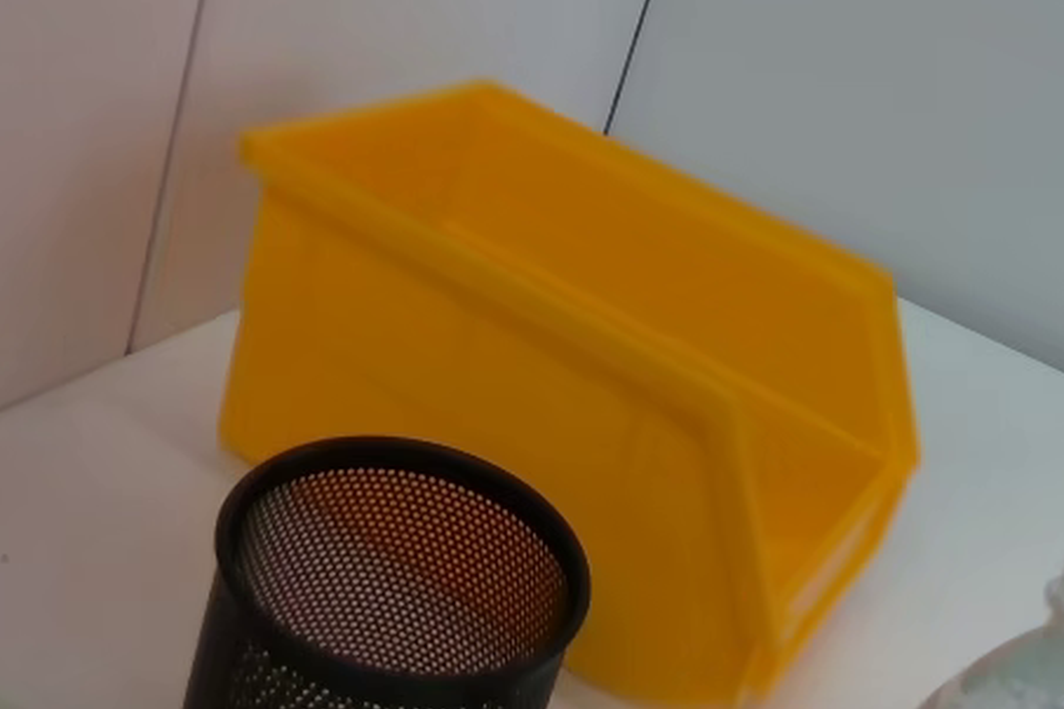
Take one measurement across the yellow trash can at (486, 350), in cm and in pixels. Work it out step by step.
Physical size ≈ 23.7 cm
Opposite edges: (257, 236), (875, 545)
Size in pixels = √((875 − 257)² + (545 − 236)²) = 691 px
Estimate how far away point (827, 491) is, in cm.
52.3
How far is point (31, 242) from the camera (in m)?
0.466
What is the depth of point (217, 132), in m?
0.535
